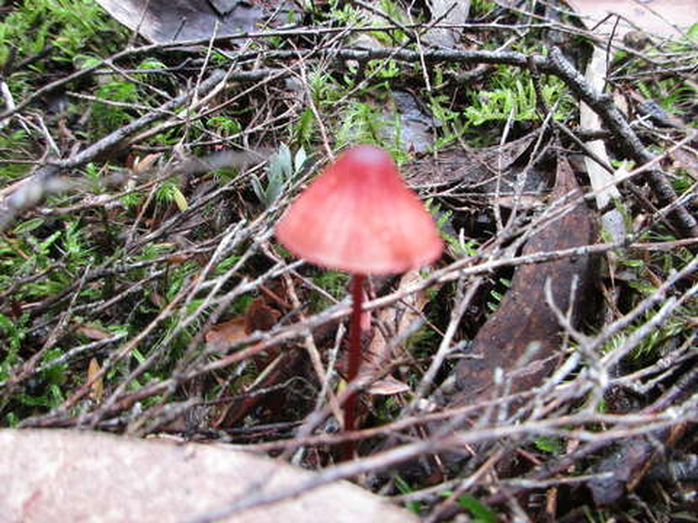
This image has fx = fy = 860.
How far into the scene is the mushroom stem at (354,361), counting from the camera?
Around 12.0 centimeters.
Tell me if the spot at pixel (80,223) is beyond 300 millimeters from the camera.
No.
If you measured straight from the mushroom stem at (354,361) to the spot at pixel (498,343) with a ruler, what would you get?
I get 2.9 centimeters.
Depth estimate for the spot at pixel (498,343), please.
Close to 13.8 centimeters.
